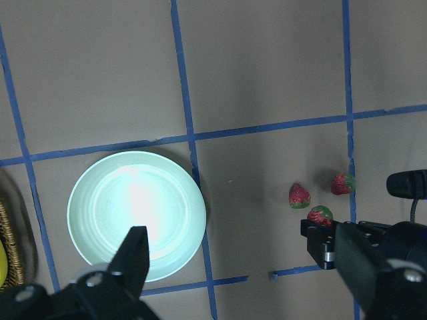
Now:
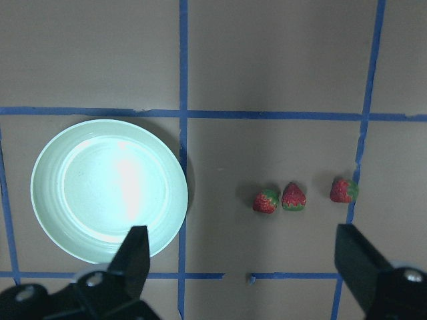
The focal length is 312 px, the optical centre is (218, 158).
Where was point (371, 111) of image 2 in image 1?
[354, 111]
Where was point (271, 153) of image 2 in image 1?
[273, 160]
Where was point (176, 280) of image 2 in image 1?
[206, 288]
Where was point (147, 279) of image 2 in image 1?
[180, 290]
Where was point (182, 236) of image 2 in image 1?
[205, 246]
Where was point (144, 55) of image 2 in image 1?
[151, 93]
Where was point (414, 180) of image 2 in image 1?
[404, 165]
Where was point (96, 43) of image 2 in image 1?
[109, 88]
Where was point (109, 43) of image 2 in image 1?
[120, 87]
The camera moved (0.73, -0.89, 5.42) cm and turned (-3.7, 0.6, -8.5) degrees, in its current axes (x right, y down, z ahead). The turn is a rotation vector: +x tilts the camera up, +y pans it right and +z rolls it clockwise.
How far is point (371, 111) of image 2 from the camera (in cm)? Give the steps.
In image 1: (354, 111)
Lens distortion: small
Without the rotation = (354, 111) rotated by (3.7, -0.6, 8.5) degrees = (358, 111)
Disparity in x = 358 - 371 = -13 px
Pixels from centre = 358 - 218 = 140 px
Depth = (focal length * move right - pixels from centre * move ahead) / disparity = (312 * 0.73 - 140 * 5.42) / (-13) = (227.76 - 758.8) / (-13) = -531.04 / (-13) = 40.8 cm
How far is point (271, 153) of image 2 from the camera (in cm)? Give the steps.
In image 1: (273, 160)
Lens distortion: small
Without the rotation = (273, 160) rotated by (3.7, -0.6, 8.5) degrees = (270, 148)
Disparity in y = 148 - 153 = -5 px, too small to triangulate
Depth by eye ~ 41.9 cm
